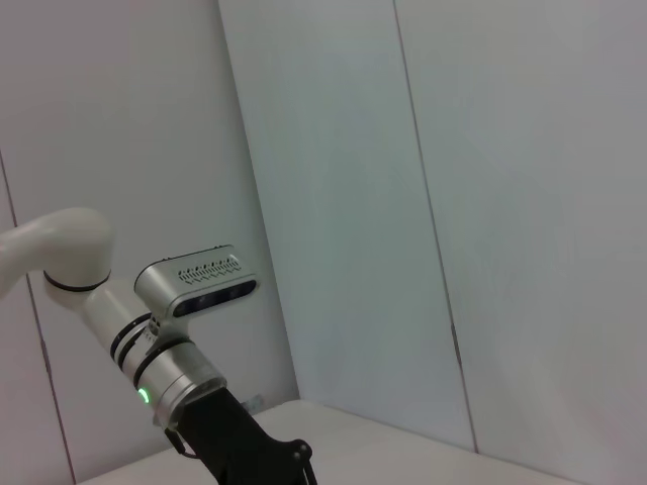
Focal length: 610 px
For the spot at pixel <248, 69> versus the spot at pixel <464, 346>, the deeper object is the spot at pixel <248, 69>.
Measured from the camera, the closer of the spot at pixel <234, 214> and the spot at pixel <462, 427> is the spot at pixel <462, 427>.
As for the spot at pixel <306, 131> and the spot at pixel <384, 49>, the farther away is the spot at pixel <306, 131>.
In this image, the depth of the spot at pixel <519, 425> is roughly 63.6 centimetres.
